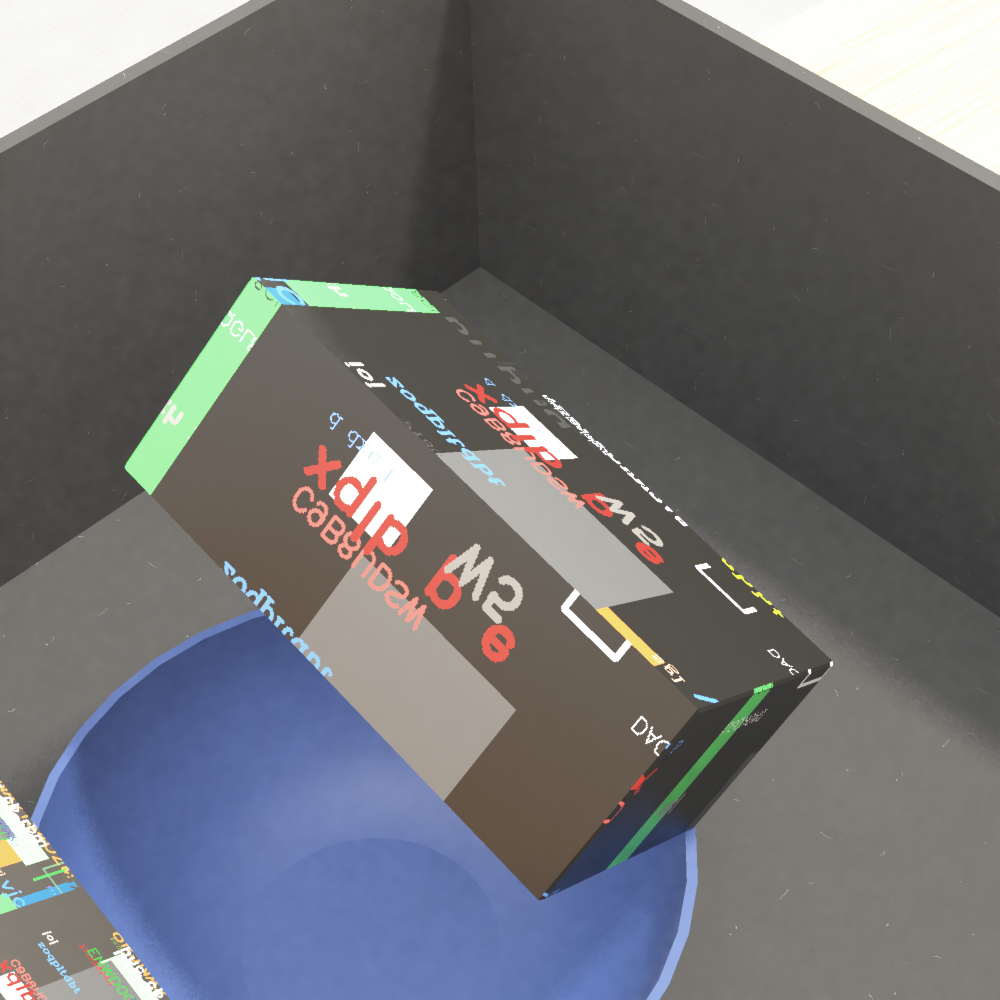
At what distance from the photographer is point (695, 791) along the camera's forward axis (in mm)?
571

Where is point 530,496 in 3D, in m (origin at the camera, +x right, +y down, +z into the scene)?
(0.008, -0.001, 0.548)

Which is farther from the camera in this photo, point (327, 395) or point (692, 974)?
point (692, 974)

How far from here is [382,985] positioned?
0.637m

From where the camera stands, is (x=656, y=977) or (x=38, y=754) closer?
(x=656, y=977)

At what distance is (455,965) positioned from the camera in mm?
641

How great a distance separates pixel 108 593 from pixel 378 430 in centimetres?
23.6

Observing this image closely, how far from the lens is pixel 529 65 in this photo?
2.478 feet

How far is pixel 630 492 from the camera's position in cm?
59.9

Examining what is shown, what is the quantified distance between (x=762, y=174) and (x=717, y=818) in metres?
0.205

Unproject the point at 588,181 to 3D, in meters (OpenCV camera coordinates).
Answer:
(0.031, -0.113, 0.767)

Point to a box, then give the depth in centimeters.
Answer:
(473, 573), 52.9 centimeters

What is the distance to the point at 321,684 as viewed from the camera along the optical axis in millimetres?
680

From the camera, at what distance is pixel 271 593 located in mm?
556

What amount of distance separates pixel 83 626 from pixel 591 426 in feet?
0.645

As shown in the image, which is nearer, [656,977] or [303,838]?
[656,977]

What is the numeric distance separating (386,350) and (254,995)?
20.0 centimetres

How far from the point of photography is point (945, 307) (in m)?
0.664
